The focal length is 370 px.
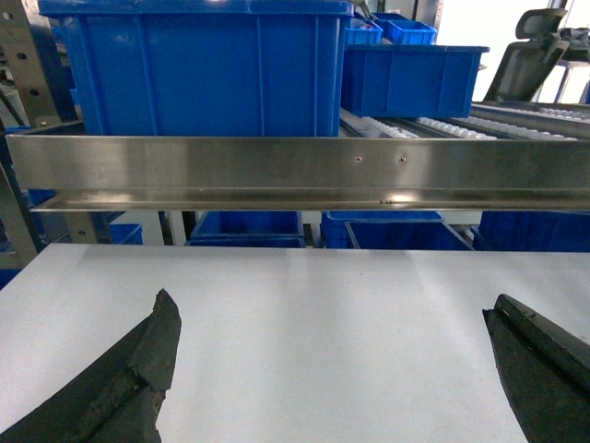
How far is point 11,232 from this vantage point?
668mm

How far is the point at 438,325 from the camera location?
45.5cm

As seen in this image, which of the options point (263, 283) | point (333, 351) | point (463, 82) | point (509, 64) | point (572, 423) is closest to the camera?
point (572, 423)

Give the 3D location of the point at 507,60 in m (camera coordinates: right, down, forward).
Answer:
(1.045, -0.877, 1.925)

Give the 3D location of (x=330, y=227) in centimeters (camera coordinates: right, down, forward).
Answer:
(9.0, -0.8, 132.6)

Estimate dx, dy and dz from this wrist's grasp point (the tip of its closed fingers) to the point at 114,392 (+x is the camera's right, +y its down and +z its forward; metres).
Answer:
(-0.048, 0.011, -0.024)

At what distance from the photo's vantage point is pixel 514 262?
57.5 cm

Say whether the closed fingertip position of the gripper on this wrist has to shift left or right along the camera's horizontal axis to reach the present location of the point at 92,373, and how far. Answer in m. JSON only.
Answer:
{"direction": "left", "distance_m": 0.053}

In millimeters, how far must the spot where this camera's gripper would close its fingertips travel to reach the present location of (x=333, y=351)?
336

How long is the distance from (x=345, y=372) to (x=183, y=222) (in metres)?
1.114

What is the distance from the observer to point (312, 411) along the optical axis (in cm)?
35.3

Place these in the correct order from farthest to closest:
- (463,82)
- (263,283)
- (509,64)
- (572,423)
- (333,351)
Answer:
1. (509,64)
2. (463,82)
3. (263,283)
4. (333,351)
5. (572,423)

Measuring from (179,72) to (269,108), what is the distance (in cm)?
11.5

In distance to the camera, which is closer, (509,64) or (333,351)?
(333,351)

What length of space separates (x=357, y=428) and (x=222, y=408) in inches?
5.00

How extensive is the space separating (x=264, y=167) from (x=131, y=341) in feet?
1.353

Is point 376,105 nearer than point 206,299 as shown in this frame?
No

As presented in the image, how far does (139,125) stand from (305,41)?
23.4cm

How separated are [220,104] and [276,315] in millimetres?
271

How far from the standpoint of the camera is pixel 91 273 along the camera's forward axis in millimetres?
530

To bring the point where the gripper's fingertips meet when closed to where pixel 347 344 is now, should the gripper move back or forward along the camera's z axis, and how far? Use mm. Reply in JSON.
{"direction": "forward", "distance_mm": 324}

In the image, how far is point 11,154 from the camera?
0.480 metres

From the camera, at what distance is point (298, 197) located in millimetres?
516

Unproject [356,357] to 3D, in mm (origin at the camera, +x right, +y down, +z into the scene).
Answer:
(56, 140, 409)

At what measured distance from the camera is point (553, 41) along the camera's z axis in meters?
1.987

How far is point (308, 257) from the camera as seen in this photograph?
570 millimetres

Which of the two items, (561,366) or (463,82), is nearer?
(561,366)
